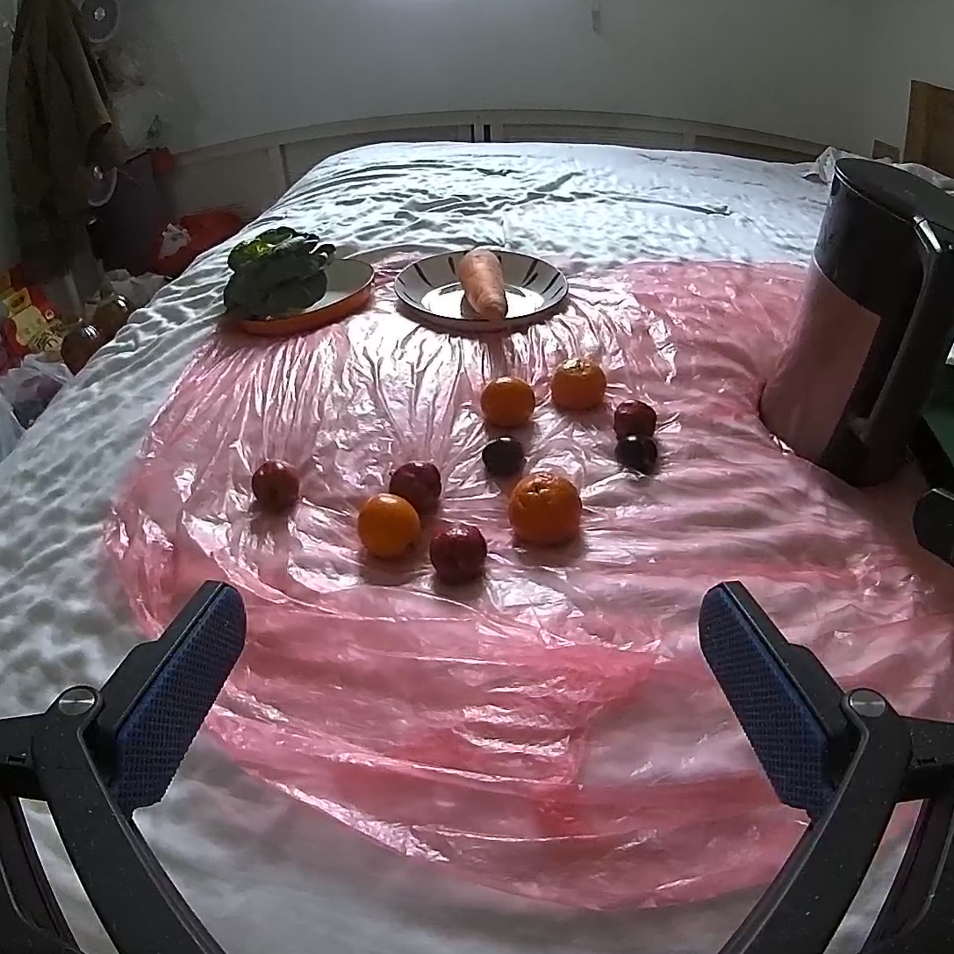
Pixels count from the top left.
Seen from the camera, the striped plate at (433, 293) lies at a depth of 623 millimetres.
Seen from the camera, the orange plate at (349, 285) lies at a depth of 595 millimetres.
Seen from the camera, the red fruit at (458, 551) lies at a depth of 294 millimetres.
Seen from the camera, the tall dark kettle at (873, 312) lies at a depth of 279 millimetres.
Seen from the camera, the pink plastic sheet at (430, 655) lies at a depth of 247 millimetres.
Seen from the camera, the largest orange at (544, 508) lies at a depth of 308 millimetres.
